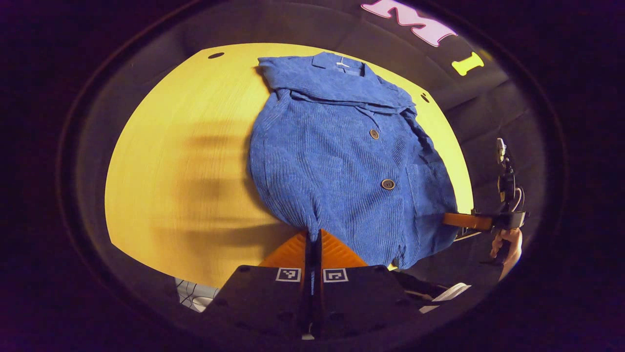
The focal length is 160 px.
Operator: So which is further, pixel (250, 249) or pixel (201, 118)?
Robot: Pixel (201, 118)
Operator: So which is further, pixel (318, 181) or pixel (366, 125)?
Robot: Pixel (366, 125)
Operator: So which is further, pixel (273, 240) or pixel (371, 198)?
Robot: Pixel (371, 198)
Operator: Can you tell how far pixel (269, 272) is from the camera (millimeters)?
Robot: 72 mm
Operator: What's the length of the vector from pixel (366, 125) to pixel (371, 198) (millimeters)?
Robot: 146 mm
Operator: How far is pixel (269, 272) from pixel (250, 249) (millimeters)?
Robot: 109 mm
Operator: Checking: how far is pixel (201, 118) from pixel (318, 181) (millimeters)?
Robot: 233 mm
